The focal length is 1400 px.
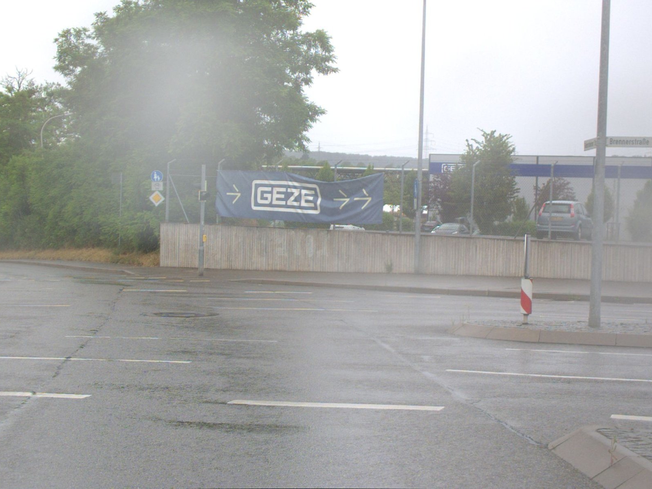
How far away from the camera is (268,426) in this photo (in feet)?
34.5

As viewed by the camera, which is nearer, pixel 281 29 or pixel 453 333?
pixel 453 333

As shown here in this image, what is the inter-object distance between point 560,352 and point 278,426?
7693 millimetres

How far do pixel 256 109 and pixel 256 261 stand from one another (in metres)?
7.76

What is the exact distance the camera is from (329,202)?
42332 millimetres

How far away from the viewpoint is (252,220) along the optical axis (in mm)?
49344

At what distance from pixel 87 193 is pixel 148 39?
18122 mm

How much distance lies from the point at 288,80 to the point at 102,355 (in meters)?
32.9

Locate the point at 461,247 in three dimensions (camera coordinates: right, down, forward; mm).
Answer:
(3761, 91, 38932)

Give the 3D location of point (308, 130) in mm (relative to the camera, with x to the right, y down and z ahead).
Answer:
(-631, -4034, 49698)

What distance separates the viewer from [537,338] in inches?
770

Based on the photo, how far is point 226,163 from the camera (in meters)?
50.2

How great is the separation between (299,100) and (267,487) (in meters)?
43.9

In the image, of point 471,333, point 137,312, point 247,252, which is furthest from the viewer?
point 247,252

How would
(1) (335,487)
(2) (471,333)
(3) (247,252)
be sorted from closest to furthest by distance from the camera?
(1) (335,487)
(2) (471,333)
(3) (247,252)

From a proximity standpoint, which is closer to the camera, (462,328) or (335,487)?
(335,487)

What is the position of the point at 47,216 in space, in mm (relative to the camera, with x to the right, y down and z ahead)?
(-14927, -1514, 74426)

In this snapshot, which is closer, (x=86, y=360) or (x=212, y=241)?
(x=86, y=360)

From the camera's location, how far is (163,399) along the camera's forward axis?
1198cm

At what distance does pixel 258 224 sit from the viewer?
146 ft

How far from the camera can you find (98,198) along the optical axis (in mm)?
64894

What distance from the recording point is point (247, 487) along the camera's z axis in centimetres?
807

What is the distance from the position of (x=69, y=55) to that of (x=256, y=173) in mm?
17046
